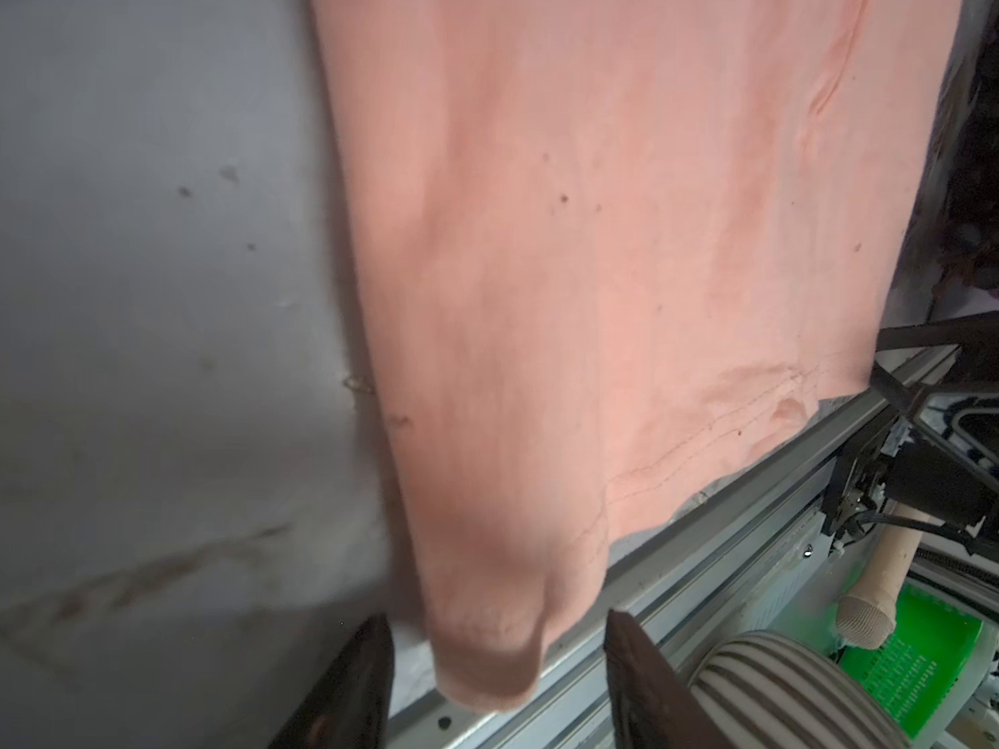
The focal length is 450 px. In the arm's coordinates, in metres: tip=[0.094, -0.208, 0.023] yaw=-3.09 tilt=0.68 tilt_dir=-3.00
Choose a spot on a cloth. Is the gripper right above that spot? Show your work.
Cloth: at (632, 145)
Spot straight below the gripper: (492, 646)
Gap right in the picture: about 0.043 m
Gap up in the picture: about 0.090 m
Picture right, in the arm's axes = (cos(yaw), sin(yaw)) = (cos(-3.09), sin(-3.09)) = (-0.999, -0.052)
Picture up, in the arm's axes = (-sin(yaw), cos(yaw)) = (0.052, -0.999)
Move = gap right * picture right + gap up * picture up = 0.043 * (-0.999, -0.052) + 0.090 * (0.052, -0.999) = (-0.038, -0.092) m
Target = tip + move = (0.094, -0.208) + (-0.038, -0.092) = (0.056, -0.300) m
Length of the move = sqrt((-0.038)^2 + (-0.092)^2) = 0.100 m
Lined up (within 0.02 m)? 0.100 >= 0.02, so no
